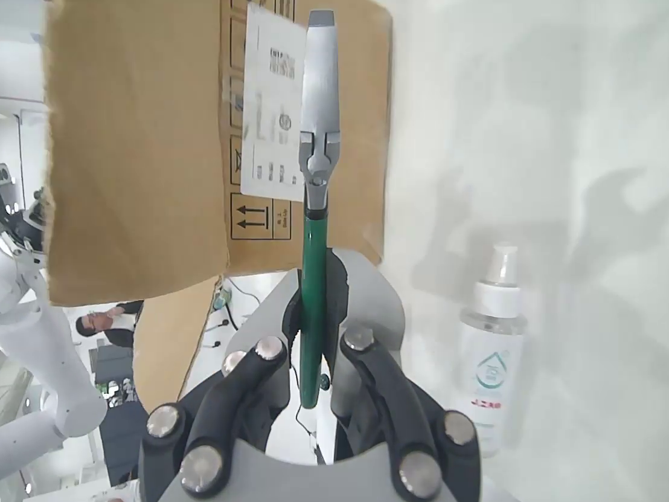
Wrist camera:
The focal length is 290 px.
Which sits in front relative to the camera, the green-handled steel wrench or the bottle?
the green-handled steel wrench
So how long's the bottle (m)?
about 0.146 metres
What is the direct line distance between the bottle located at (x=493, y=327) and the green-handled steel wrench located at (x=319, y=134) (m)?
about 0.156 metres
